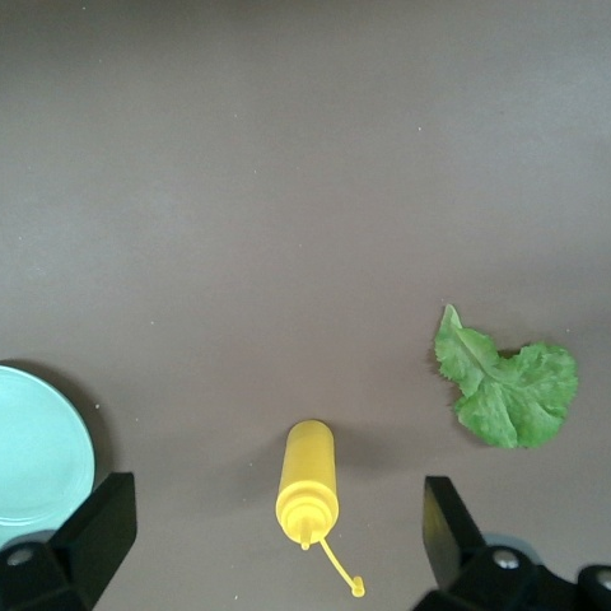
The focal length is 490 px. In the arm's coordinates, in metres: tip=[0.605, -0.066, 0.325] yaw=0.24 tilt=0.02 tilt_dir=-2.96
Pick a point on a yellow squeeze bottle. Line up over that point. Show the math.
Yellow squeeze bottle: pixel (306, 502)
Going straight down, the gripper lands at: (307, 329)
Gap right in the picture ≈ 0.001 m
Gap up in the picture ≈ -0.105 m
Picture right, in the arm's axes = (cos(yaw), sin(yaw)) = (cos(0.24), sin(0.24)) = (0.971, 0.238)
Picture up, in the arm's axes = (-sin(yaw), cos(yaw)) = (-0.238, 0.971)
Move = gap right × picture right + gap up × picture up = 0.001 × (0.971, 0.238) + (-0.105) × (-0.238, 0.971) = (0.026, -0.102) m
Goal = tip + move = (0.605, -0.066) + (0.026, -0.102) = (0.631, -0.168) m
Length of the move = √(0.026² + (-0.102)²) = 0.105 m
Lined up before the move (within 0.02 m)? 0.105 ≥ 0.02, so no
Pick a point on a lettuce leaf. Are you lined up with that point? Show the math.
Lettuce leaf: pixel (514, 401)
Going straight down, the gripper lands at: (307, 329)
Gap right in the picture ≈ 0.206 m
Gap up in the picture ≈ -0.073 m
Picture right, in the arm's axes = (cos(yaw), sin(yaw)) = (cos(0.24), sin(0.24)) = (0.971, 0.238)
Picture up, in the arm's axes = (-sin(yaw), cos(yaw)) = (-0.238, 0.971)
Move = gap right × picture right + gap up × picture up = 0.206 × (0.971, 0.238) + (-0.073) × (-0.238, 0.971) = (0.217, -0.022) m
Goal = tip + move = (0.605, -0.066) + (0.217, -0.022) = (0.822, -0.088) m
Length of the move = √(0.217² + (-0.022)²) = 0.218 m
Lined up (within 0.02 m)? 0.218 ≥ 0.02, so no
